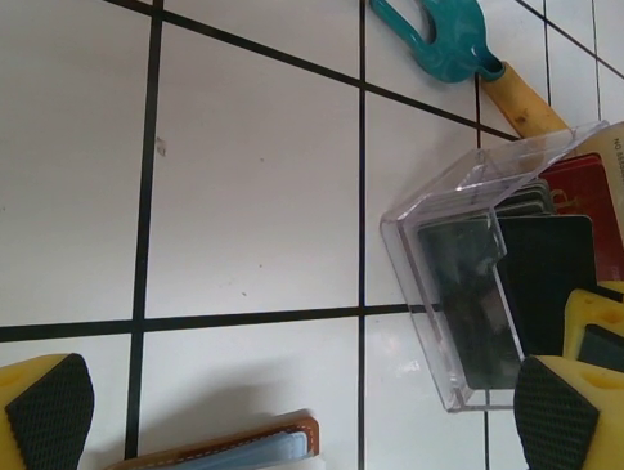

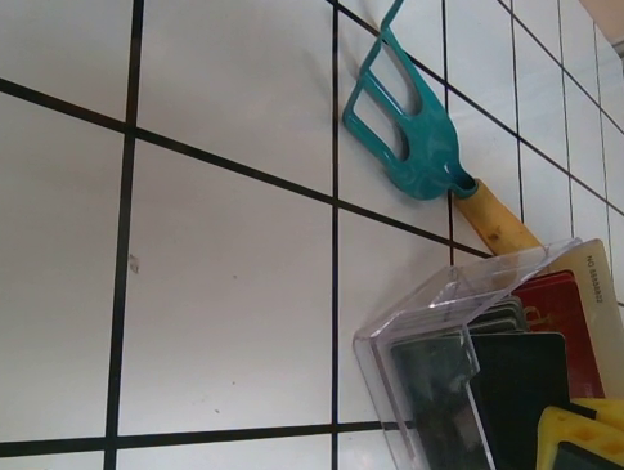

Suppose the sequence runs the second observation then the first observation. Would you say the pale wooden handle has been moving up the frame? Yes
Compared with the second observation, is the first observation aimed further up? No
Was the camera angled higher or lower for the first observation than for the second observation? Lower
